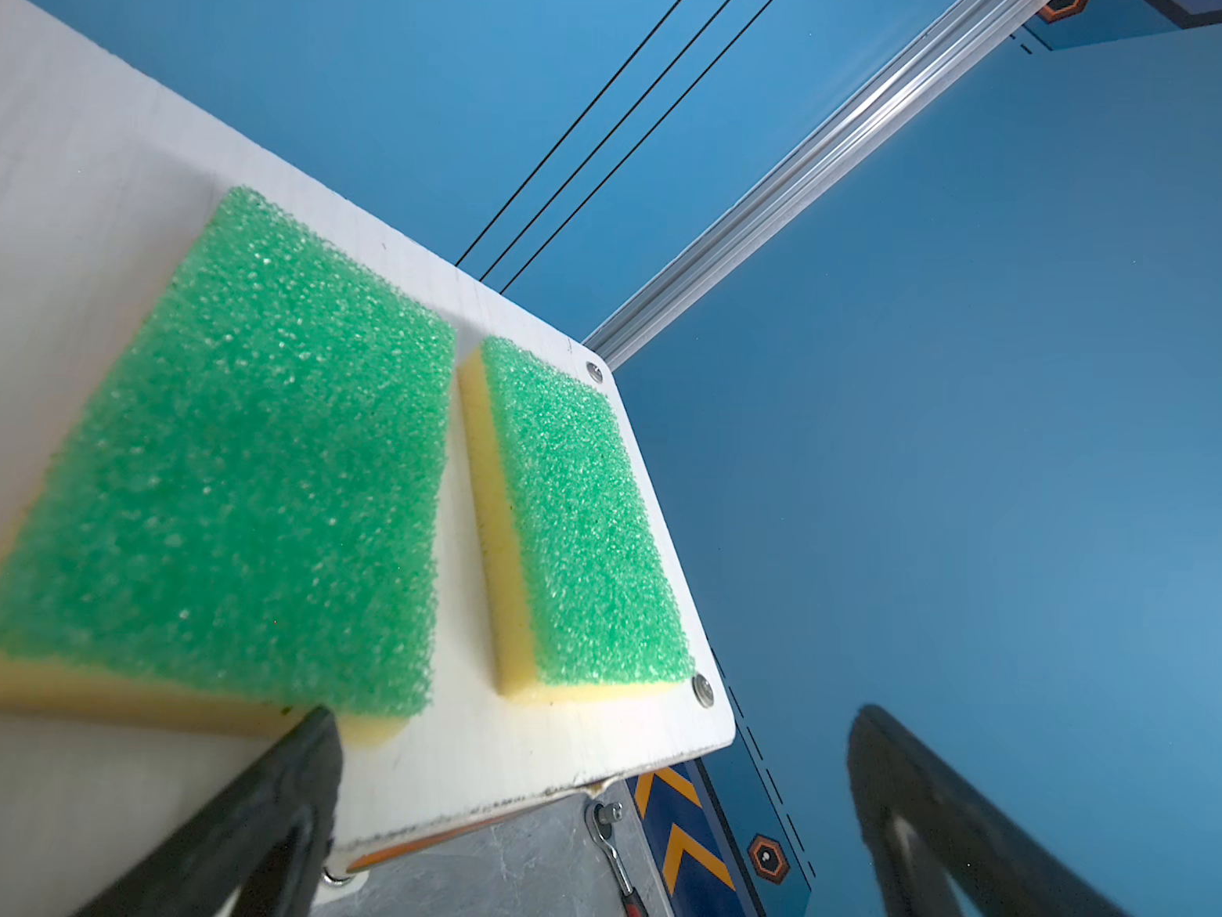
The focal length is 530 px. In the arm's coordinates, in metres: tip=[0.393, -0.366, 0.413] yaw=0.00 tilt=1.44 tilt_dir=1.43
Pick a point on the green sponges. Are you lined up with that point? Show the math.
Green sponges: at (232, 464)
Spot straight below the gripper: (439, 814)
Gap right in the picture ≈ -0.070 m
Gap up in the picture ≈ 0.031 m
Picture right, in the arm's axes = (cos(yaw), sin(yaw)) = (cos(0.00), sin(0.00)) = (1.000, 0.000)
Picture up, in the arm's axes = (-sin(yaw), cos(yaw)) = (0.000, 1.000)
Move = gap right × picture right + gap up × picture up = -0.070 × (1.000, 0.000) + 0.031 × (0.000, 1.000) = (-0.070, 0.031) m
Goal = tip + move = (0.393, -0.366) + (-0.070, 0.031) = (0.323, -0.335) m
Length of the move = √((-0.070)² + 0.031²) = 0.077 m
Lined up (within 0.02 m)? 0.077 ≥ 0.02, so no
